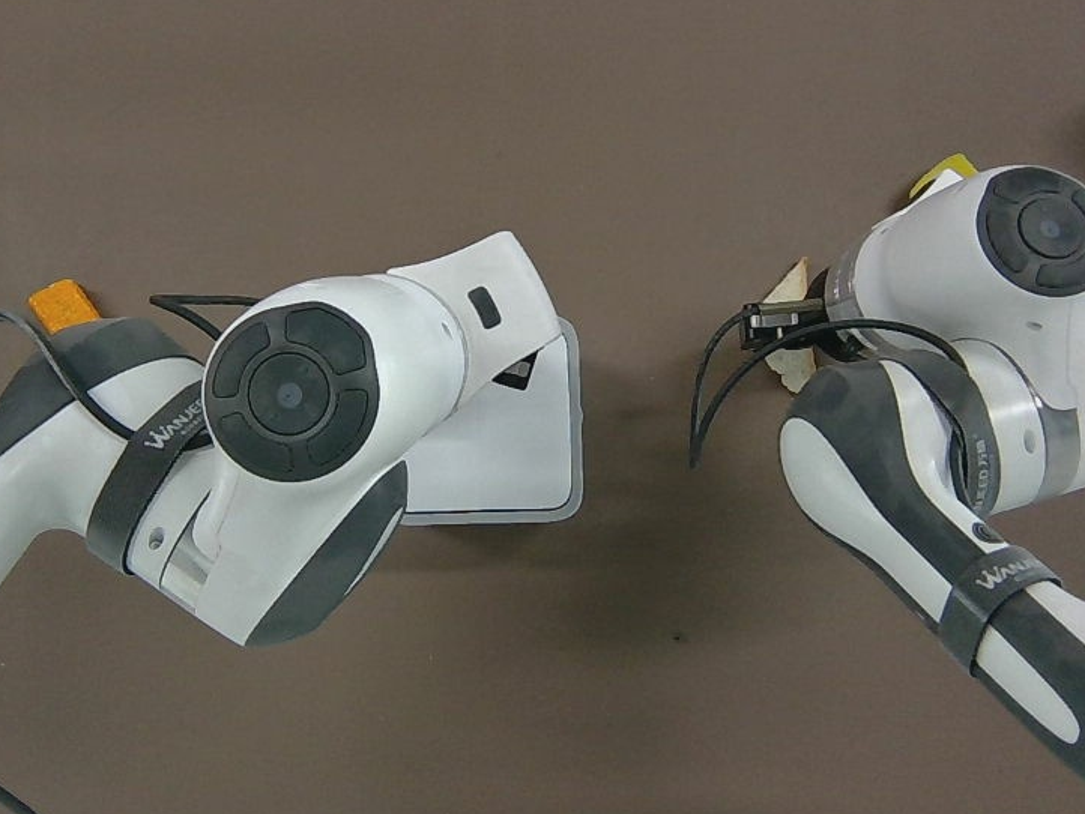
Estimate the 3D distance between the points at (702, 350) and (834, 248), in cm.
14.7
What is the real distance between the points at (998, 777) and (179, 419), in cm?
71.9
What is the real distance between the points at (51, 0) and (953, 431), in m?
0.796
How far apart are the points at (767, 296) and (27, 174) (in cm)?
63.5
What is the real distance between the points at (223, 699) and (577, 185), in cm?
51.5
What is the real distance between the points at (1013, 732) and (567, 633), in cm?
36.2
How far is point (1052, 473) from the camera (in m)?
0.529
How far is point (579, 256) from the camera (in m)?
0.871
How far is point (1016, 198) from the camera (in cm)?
50.6
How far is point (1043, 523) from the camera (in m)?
0.844
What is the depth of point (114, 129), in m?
0.882
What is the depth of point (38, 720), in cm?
81.5
